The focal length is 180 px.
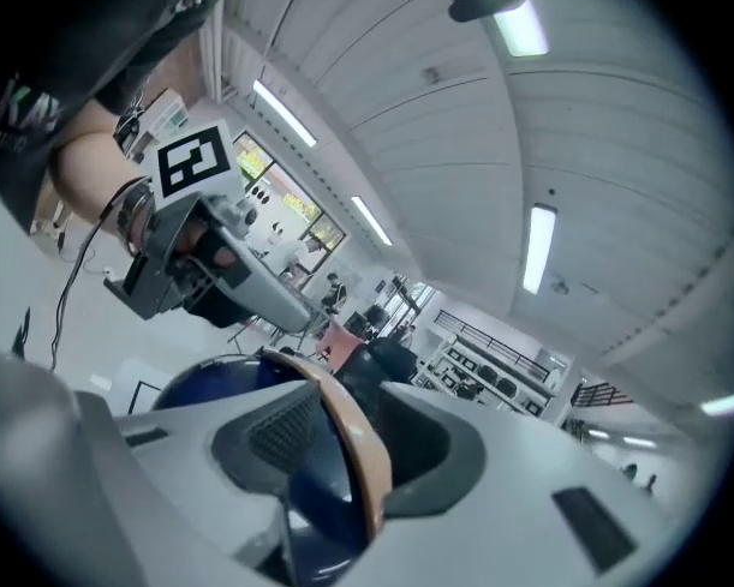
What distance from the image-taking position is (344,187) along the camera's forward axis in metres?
3.221

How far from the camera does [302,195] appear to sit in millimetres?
3611

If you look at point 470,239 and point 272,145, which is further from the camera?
point 272,145

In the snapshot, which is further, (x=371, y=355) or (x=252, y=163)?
(x=252, y=163)

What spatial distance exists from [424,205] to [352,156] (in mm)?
1174

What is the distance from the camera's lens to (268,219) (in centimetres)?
348.2

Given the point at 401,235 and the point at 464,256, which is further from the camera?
the point at 401,235

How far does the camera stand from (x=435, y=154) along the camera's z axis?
5.028 feet

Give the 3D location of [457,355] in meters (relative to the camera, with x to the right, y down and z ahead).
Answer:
(1.474, 1.009, 2.736)

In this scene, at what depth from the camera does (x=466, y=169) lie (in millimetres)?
1459

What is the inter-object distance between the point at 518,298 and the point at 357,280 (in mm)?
3744

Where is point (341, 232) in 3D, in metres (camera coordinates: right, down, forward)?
(-0.638, -1.580, 4.504)

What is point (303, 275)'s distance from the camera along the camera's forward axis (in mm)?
4474

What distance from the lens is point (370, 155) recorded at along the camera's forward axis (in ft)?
6.844

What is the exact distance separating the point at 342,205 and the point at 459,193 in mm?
2877

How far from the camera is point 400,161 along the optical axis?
189.9 centimetres

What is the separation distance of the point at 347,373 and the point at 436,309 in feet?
21.879

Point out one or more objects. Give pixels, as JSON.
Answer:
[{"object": "handle", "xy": [364, 454]}]
